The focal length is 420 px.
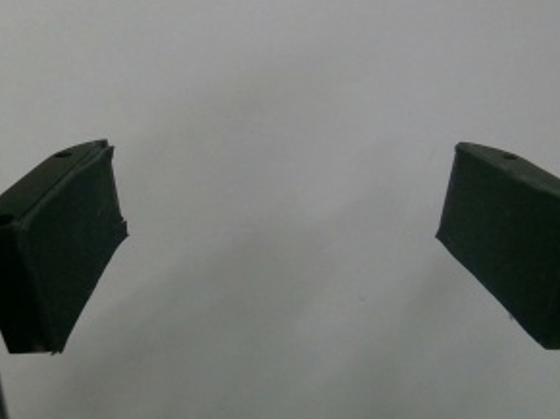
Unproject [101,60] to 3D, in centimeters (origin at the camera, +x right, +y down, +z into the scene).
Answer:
(-7.1, -5.9, 16.0)

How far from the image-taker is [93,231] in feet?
0.285

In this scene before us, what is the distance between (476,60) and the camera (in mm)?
172

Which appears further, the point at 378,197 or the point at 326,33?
the point at 326,33

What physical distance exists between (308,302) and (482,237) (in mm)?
56

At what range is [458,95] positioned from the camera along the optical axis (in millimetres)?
165

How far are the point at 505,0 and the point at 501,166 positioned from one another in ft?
0.463

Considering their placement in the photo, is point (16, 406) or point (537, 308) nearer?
point (537, 308)

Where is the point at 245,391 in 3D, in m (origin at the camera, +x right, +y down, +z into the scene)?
(-0.010, 0.051, 0.118)

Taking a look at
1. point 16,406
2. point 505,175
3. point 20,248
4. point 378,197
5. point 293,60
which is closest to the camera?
point 20,248

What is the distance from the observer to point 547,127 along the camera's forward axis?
0.528ft

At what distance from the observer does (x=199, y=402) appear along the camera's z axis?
11.6cm

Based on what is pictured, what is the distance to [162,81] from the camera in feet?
0.519

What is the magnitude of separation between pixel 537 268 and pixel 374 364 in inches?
2.36

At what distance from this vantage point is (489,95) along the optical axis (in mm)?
166

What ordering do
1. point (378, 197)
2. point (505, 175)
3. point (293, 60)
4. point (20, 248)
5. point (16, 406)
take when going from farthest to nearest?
point (293, 60), point (378, 197), point (16, 406), point (505, 175), point (20, 248)

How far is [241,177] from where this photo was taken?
0.473 ft

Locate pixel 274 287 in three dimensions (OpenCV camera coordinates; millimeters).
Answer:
(-2, 24, 130)

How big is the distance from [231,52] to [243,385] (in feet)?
0.403

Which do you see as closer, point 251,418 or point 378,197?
point 251,418

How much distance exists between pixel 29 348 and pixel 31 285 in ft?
0.044

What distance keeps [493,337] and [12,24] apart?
0.213 metres

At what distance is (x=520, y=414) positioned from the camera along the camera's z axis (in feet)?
0.398
